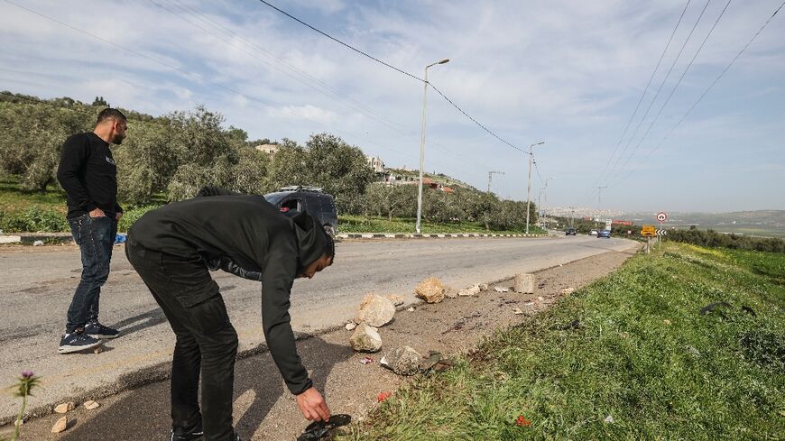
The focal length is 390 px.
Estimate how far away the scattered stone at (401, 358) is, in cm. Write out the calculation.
Endpoints: (379, 360), (422, 360)
Actual size ≈ 38.7 cm
Size in pixels = 422 - 379 = 43 px
Distance from the camera = focal length · actual size / size in pixels = 390 · 38.7 / 43 = 351.0 cm
